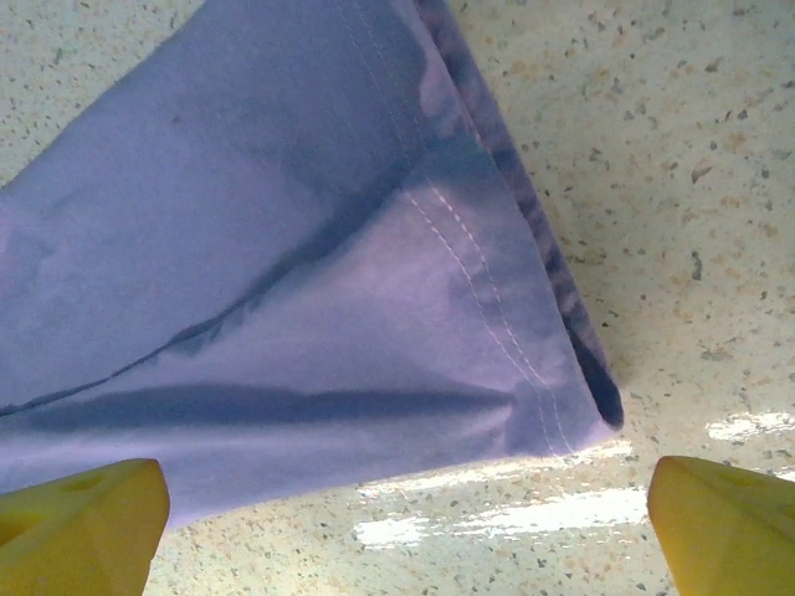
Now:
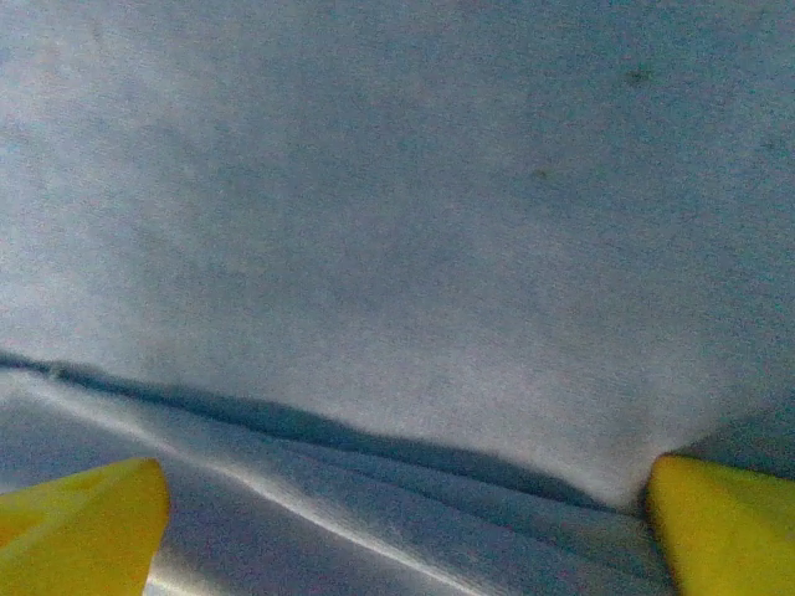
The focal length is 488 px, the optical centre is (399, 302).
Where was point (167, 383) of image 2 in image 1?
[178, 328]
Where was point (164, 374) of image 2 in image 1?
[176, 323]
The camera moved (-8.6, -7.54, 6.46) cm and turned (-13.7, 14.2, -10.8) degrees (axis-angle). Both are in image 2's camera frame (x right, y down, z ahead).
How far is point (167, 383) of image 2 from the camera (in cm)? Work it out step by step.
Match in image 1: (178, 328)
Lens distortion: small
Without the rotation = (178, 328) rotated by (13.7, -14.2, 10.8) degrees = (11, 141)
Parallax in y = 141 - 383 = -242 px
Pixels from centre = 141 - 302 = -161 px
Depth = (focal length * move down - pixels from centre * move ahead) / parallax = (488 * (-7.54) - (-161) * 6.46) / (-242) = (-3679.52 - (-1040.06)) / (-242) = -2639.46 / (-242) = 10.9 cm
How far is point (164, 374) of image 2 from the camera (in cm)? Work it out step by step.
Match in image 1: (176, 323)
Lens distortion: small
Without the rotation = (176, 323) rotated by (13.7, -14.2, 10.8) degrees = (9, 134)
Parallax in y = 134 - 374 = -240 px
Pixels from centre = 134 - 302 = -168 px
Depth = (focal length * move down - pixels from centre * move ahead) / parallax = (488 * (-7.54) - (-168) * 6.46) / (-240) = (-3679.52 - (-1085.28)) / (-240) = -2594.24 / (-240) = 10.8 cm
